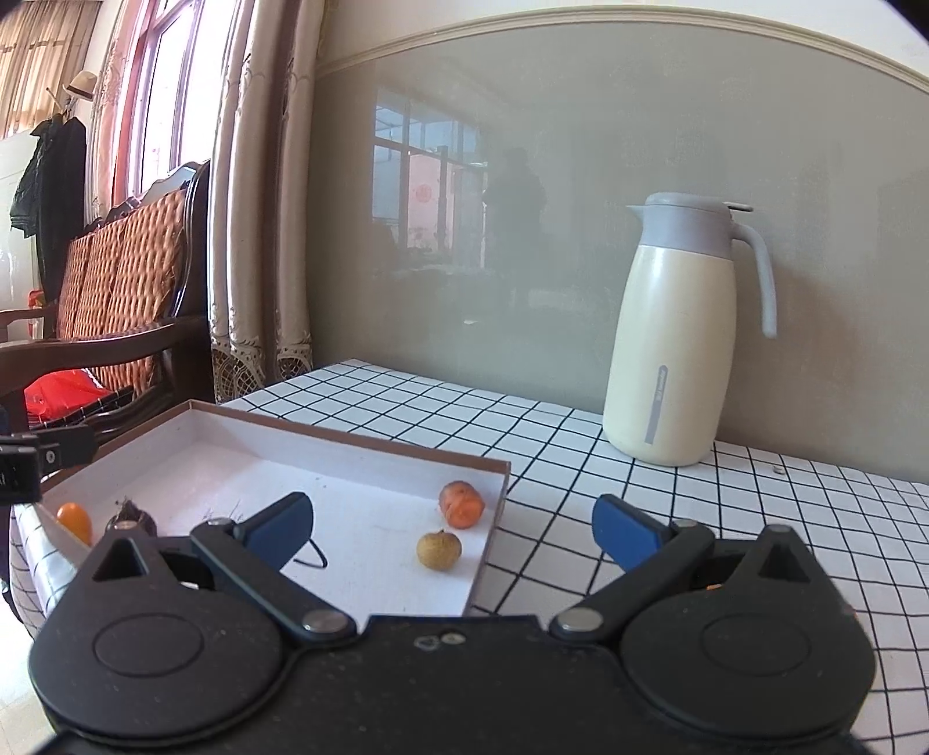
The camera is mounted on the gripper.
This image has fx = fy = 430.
- the cream thermos jug/the small yellowish-brown fruit @ (436, 549) closer to camera: The small yellowish-brown fruit
- the small yellowish-brown fruit @ (436, 549) physical width: 3 cm
- spatial distance the cream thermos jug @ (675, 331) to the small yellowish-brown fruit @ (436, 549): 29 cm
